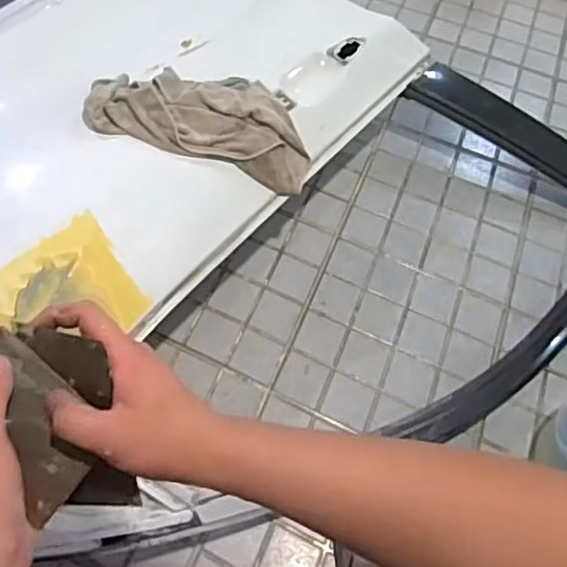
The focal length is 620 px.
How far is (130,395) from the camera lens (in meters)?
0.43

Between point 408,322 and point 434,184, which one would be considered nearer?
point 408,322

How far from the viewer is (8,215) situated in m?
1.01

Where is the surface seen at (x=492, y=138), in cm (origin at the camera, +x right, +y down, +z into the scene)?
(44.4, -31.5, 132.7)

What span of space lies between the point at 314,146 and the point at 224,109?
0.564 ft

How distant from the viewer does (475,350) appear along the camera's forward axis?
3.772ft

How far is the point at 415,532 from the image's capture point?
0.41 metres

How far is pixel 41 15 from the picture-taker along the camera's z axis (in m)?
1.18

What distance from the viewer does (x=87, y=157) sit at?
3.303 feet

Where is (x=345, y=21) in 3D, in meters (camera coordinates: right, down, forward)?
(0.124, -0.522, 1.177)

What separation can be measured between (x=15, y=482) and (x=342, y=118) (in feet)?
2.83

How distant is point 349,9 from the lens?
3.900 feet

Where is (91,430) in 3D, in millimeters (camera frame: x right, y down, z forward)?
(-123, 90, 417)

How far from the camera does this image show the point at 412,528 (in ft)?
1.34

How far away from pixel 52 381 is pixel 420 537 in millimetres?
258

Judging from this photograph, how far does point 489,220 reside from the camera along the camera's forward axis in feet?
4.20

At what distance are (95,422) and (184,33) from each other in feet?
3.12

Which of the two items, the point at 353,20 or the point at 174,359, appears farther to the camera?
the point at 353,20

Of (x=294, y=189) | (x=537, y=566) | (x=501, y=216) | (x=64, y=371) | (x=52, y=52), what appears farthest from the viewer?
(x=501, y=216)

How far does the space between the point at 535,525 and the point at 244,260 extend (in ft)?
2.72

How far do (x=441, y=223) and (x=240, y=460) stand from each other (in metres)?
0.93

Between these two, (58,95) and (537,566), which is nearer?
(537,566)

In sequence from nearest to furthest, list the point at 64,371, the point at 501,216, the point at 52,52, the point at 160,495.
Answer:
the point at 64,371 → the point at 160,495 → the point at 52,52 → the point at 501,216
